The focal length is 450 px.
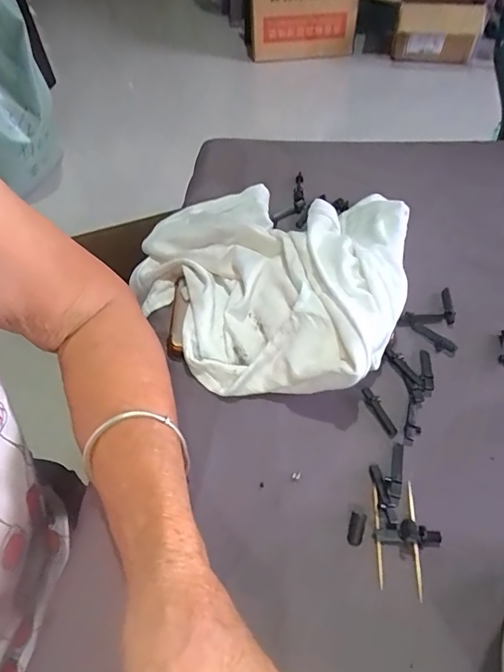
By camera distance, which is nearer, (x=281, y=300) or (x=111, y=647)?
(x=111, y=647)

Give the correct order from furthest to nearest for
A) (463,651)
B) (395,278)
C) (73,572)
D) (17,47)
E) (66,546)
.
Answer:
(17,47), (66,546), (395,278), (73,572), (463,651)

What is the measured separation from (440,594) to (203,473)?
145mm

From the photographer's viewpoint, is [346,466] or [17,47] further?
[17,47]

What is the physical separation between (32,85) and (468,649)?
4.227ft

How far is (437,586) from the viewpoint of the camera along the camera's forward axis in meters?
0.24

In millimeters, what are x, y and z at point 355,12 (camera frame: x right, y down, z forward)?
(374, -1171, 1639)

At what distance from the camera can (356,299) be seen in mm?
296

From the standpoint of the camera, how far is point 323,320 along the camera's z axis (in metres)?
0.29

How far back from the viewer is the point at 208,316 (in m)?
0.33

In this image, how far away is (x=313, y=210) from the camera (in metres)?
0.34

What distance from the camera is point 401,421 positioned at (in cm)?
29.2

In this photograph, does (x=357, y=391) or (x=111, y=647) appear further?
(x=357, y=391)

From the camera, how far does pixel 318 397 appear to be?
1.018 ft

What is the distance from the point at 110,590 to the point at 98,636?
0.069 feet

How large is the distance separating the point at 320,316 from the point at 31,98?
3.652 feet

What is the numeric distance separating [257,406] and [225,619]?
0.14 metres

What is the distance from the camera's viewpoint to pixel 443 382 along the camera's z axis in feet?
1.04

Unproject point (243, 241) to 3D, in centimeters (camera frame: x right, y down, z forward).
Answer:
(-0.6, -7.4, 35.6)

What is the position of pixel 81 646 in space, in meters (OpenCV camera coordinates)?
(-0.089, 0.162, 0.237)

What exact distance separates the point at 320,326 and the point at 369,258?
0.204 ft

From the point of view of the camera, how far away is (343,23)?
66.40 inches

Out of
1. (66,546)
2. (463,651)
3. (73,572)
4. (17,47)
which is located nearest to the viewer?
(463,651)
